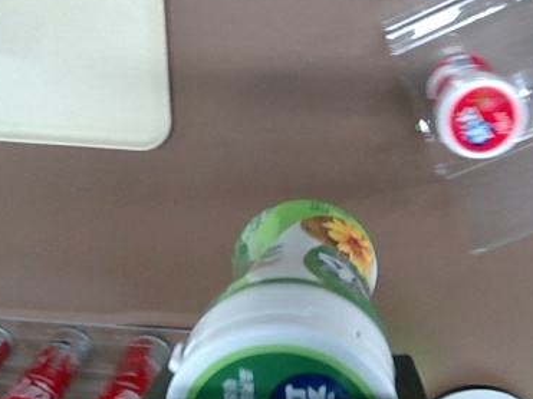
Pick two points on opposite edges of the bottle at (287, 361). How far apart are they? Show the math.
True size ≈ 4.9 cm
Opposite edges: (172, 378), (387, 347)
Apparent size = √((387 − 172)² + (378 − 347)²) = 217 px
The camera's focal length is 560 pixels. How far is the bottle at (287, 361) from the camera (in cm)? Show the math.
Distance from the camera = focal length × true size ÷ apparent size = 560 × 4.9 ÷ 217 = 12.6 cm
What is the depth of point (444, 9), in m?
0.49
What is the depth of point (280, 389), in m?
0.12
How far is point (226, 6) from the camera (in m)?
0.50
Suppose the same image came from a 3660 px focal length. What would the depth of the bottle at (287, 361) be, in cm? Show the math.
Distance from the camera = focal length × true size ÷ apparent size = 3660 × 4.9 ÷ 217 = 82.6 cm
